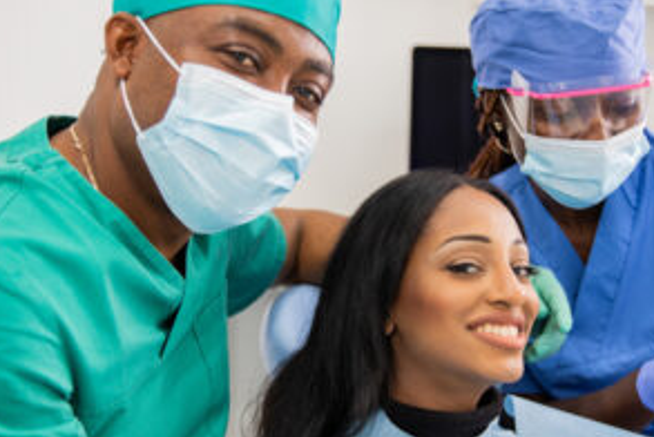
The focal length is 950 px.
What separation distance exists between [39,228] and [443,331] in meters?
0.51

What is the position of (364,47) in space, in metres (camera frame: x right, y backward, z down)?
(0.13, -3.18, -0.57)

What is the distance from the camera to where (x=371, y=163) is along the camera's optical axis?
3192 mm

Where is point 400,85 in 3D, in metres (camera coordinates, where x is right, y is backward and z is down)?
(0.25, -3.20, -0.44)

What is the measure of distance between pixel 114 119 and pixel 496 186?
0.61 meters

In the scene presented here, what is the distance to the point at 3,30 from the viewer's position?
2.76 m

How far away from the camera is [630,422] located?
4.58ft

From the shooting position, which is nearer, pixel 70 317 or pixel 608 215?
pixel 70 317

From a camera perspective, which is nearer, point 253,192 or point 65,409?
point 65,409

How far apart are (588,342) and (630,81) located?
16.4 inches

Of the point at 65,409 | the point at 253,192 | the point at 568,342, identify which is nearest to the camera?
the point at 65,409

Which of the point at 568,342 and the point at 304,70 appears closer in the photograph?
the point at 304,70

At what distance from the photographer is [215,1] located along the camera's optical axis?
114cm

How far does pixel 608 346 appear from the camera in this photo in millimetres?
1464

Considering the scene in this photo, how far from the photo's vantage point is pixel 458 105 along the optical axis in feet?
9.55

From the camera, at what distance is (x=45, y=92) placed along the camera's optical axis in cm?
279

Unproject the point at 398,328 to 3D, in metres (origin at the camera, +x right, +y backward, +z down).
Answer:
(0.10, -1.30, 0.15)

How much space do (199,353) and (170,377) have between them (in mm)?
77

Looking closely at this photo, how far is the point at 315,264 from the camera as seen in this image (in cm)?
156

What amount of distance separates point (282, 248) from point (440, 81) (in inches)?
60.1

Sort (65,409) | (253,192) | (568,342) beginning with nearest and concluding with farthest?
(65,409) < (253,192) < (568,342)

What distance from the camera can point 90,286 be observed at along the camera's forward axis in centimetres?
106

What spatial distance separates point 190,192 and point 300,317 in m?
0.41
